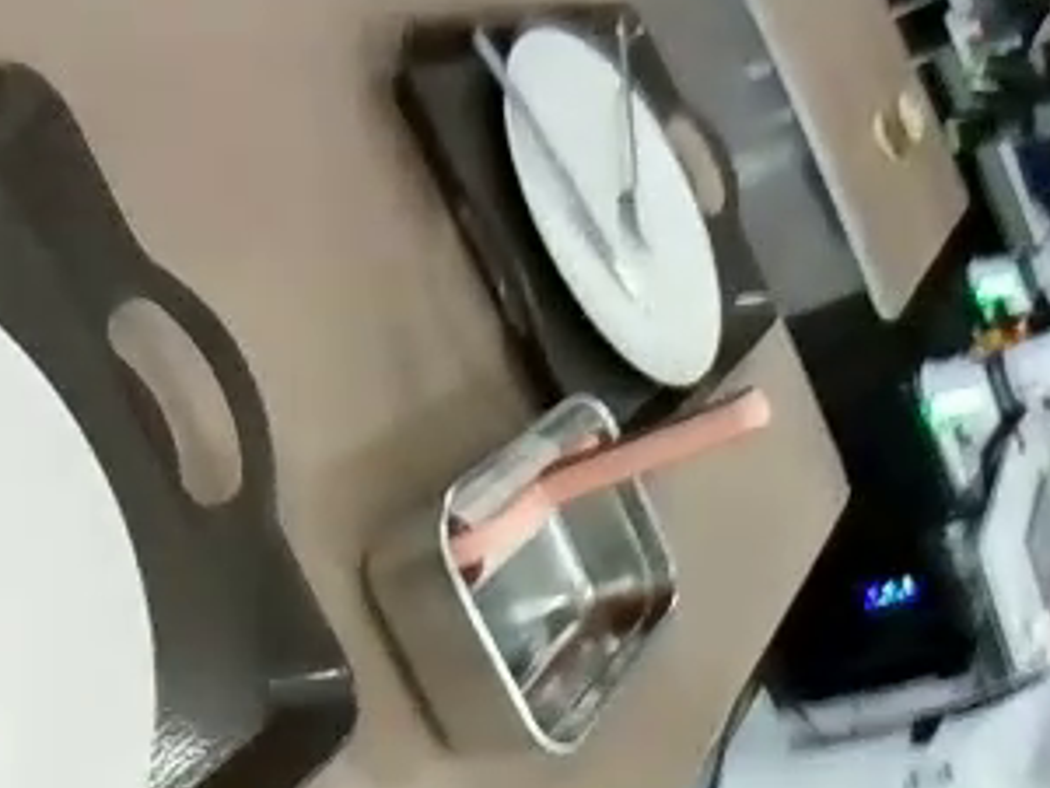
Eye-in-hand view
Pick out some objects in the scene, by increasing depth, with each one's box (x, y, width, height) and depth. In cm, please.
1. pink spatula: [448, 389, 322, 192], 54.3 cm
2. square metal container: [368, 396, 308, 357], 64.5 cm
3. dark brown tray: [396, 4, 381, 423], 71.1 cm
4. white plate: [504, 28, 217, 361], 85.0 cm

